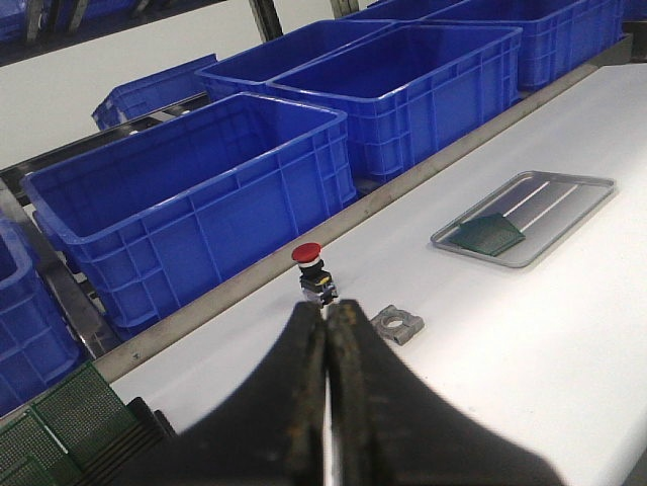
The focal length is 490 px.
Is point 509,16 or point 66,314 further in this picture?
point 509,16

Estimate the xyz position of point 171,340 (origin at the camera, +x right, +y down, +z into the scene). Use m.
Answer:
(-0.202, 0.158, 0.656)

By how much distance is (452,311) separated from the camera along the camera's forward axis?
552 millimetres

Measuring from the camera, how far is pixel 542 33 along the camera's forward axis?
1.004 meters

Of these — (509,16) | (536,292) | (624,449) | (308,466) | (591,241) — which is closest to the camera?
(308,466)

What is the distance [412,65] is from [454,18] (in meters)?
0.182

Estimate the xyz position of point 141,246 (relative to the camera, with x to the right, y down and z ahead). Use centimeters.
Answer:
(-22.2, 3.1, 60.2)

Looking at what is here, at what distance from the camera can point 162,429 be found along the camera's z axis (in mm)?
471

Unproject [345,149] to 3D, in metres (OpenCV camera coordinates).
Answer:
(0.033, -0.111, 0.771)

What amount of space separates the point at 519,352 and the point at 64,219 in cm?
70.9

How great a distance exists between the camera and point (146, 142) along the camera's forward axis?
87.5 cm

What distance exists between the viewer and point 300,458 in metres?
0.064

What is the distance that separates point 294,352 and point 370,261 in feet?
1.990

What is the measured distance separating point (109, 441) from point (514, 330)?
15.98 inches

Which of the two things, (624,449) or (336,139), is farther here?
(336,139)

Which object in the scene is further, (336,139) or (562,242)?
(336,139)

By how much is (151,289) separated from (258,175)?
0.664ft

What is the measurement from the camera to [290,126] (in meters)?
0.881

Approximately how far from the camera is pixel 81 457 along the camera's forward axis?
462 millimetres

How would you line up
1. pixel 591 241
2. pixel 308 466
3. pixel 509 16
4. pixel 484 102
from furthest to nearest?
pixel 509 16
pixel 484 102
pixel 591 241
pixel 308 466

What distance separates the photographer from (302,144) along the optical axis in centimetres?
71.2

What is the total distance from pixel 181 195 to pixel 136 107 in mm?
1357

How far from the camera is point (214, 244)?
2.200ft
